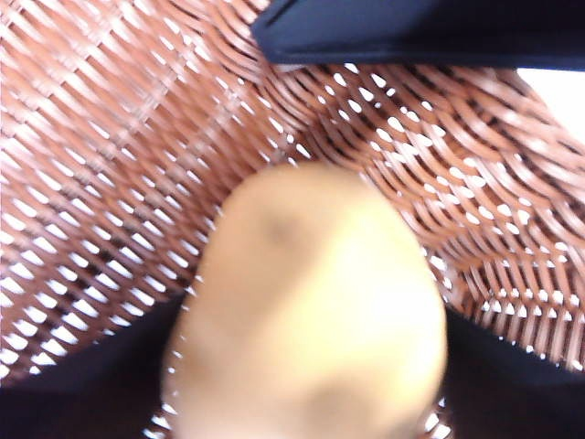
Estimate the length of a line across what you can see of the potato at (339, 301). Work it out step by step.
Actual span ≈ 6.0 cm
Opposite edges: (186, 301), (441, 301)
Apparent span = 441 - 186 = 255 px
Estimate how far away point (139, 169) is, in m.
0.158
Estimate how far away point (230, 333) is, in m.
0.088
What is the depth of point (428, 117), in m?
0.144
